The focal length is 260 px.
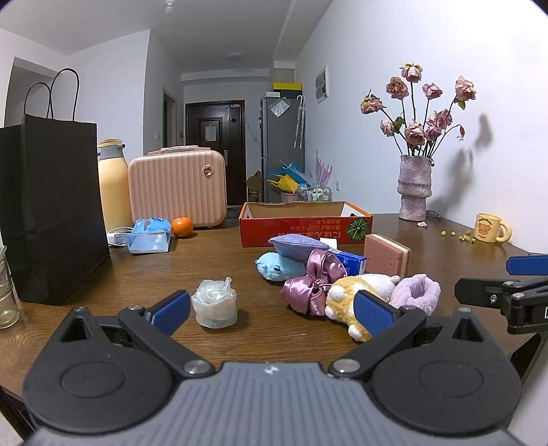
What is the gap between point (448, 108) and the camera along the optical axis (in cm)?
79.0

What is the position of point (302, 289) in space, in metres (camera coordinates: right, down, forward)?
(0.039, 0.079, 0.328)

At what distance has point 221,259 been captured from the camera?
1.777ft

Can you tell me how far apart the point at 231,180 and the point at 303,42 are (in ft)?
9.918

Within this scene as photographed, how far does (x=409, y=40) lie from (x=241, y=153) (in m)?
4.240

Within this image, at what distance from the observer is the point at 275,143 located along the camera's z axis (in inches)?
127.29

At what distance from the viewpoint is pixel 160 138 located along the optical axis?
324.1cm

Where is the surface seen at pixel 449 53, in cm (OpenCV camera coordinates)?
(73.1, -72.2, 67.3)

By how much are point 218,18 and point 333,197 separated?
99.03 inches

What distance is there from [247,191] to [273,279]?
184.69 inches

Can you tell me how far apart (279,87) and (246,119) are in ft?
5.579

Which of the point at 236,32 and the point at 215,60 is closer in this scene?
the point at 236,32

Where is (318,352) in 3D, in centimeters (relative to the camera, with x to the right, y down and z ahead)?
(5.3, 14.2, 26.7)

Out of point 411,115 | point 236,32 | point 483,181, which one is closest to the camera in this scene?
point 483,181

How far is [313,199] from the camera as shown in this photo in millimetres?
2263

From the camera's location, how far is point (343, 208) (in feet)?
2.699

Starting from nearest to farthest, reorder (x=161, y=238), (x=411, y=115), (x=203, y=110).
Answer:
(x=161, y=238) → (x=411, y=115) → (x=203, y=110)

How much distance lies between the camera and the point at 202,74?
13.435 ft

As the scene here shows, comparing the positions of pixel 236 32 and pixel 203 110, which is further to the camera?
pixel 203 110

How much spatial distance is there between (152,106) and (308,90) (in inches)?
78.68

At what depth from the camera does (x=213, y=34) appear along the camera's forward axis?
8.677 ft

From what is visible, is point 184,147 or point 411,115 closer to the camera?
point 184,147

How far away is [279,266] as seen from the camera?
1.378 feet
